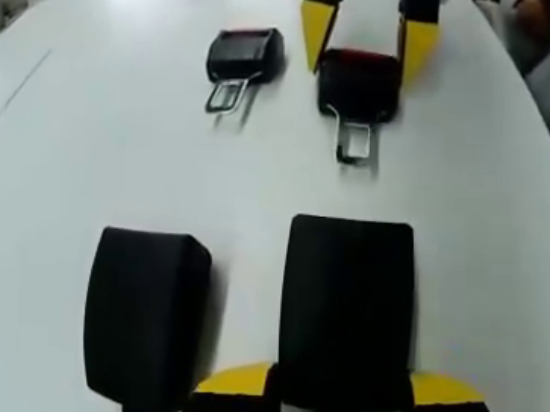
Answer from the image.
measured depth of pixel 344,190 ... 17.1 centimetres
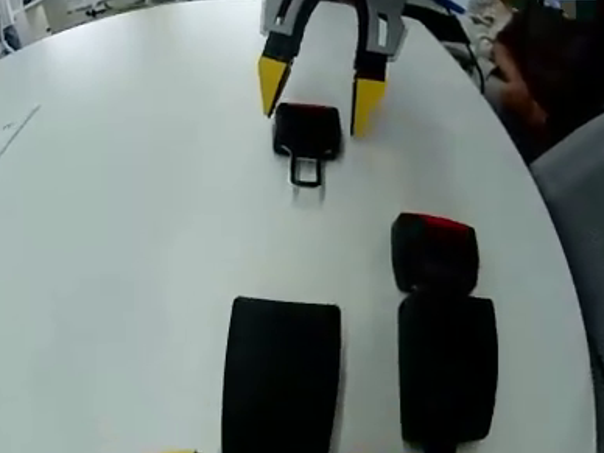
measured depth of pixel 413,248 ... 17.3 centimetres
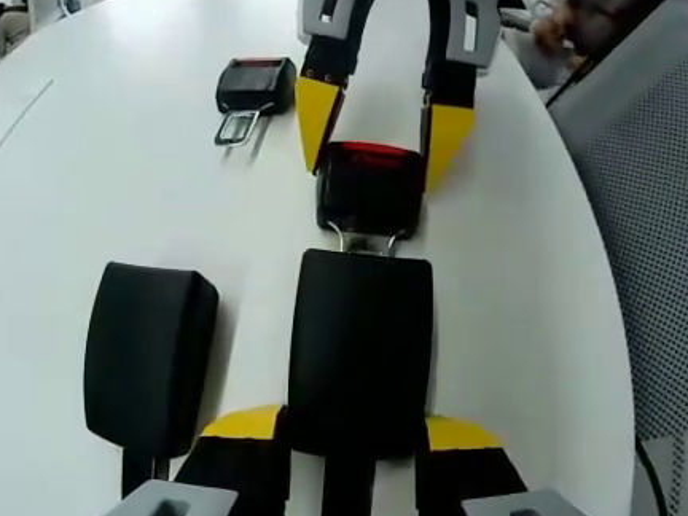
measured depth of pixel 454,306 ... 15.4 centimetres
